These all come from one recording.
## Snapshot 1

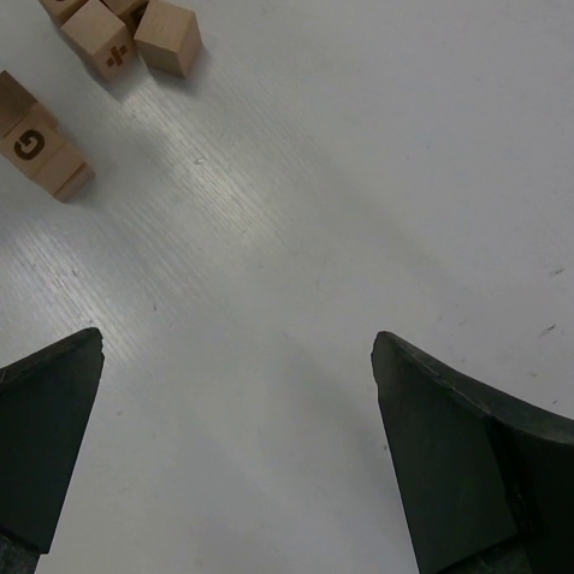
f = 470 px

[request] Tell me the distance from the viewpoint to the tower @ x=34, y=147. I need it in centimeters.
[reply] 26.6 cm
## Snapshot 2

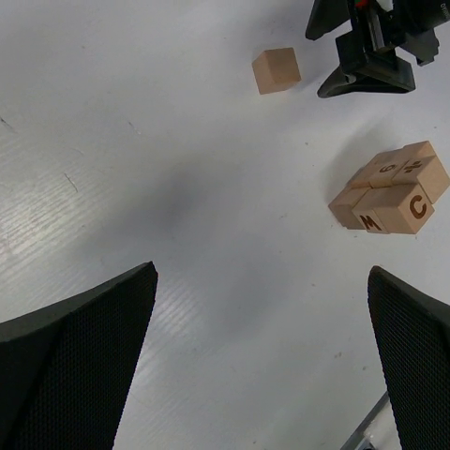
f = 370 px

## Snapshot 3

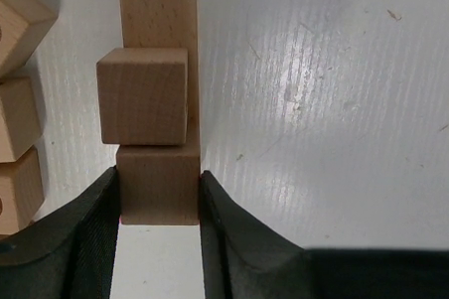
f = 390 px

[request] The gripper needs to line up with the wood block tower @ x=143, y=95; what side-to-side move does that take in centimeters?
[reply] 0.5 cm left
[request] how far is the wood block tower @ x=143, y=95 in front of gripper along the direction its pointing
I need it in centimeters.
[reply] 1.2 cm
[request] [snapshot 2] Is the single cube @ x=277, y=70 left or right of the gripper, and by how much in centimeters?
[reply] 0.5 cm right
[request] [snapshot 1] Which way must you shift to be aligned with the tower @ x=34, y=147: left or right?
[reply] Left
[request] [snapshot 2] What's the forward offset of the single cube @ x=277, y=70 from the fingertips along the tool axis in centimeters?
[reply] 22.7 cm
